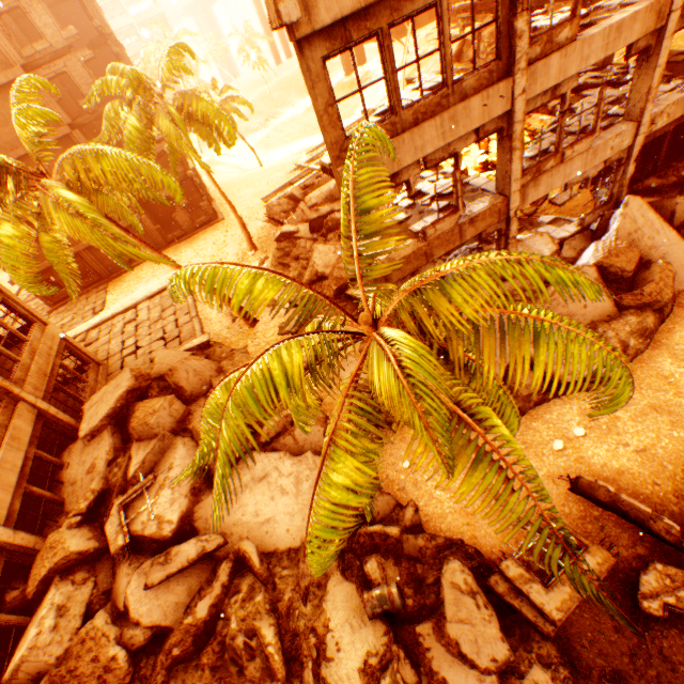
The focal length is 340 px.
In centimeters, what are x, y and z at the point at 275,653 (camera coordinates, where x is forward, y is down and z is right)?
(702, 639, -137)

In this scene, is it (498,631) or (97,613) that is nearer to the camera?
(498,631)

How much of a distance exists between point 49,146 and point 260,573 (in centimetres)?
1564

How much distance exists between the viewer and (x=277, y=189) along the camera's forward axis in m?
29.0

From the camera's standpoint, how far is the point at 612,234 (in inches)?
450

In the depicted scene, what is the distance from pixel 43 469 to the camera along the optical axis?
14000mm

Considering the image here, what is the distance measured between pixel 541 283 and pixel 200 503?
10.5 m

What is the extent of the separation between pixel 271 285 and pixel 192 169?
32.4m

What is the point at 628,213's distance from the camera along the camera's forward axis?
11.4 m

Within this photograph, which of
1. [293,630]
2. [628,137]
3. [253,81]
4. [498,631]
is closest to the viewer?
[498,631]

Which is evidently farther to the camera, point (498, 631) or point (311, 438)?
point (311, 438)

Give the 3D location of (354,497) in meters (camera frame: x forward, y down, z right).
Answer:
(3.96, 1.80, 0.14)

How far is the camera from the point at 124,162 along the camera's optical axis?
1160 centimetres

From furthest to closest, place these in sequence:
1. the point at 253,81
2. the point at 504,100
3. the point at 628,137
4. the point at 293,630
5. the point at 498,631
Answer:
the point at 253,81 → the point at 628,137 → the point at 504,100 → the point at 293,630 → the point at 498,631

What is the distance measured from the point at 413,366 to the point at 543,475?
823 cm

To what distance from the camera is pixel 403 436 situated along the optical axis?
11242 mm

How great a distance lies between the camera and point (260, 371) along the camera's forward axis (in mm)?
3508

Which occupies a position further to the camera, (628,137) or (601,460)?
(628,137)

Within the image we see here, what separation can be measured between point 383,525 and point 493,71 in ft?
37.7

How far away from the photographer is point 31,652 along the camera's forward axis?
23.5 ft

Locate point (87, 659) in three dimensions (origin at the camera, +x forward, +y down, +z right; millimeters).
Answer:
(7555, 7023, -5631)

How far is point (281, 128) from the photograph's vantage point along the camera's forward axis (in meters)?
54.0

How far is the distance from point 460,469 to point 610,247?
36.4 feet
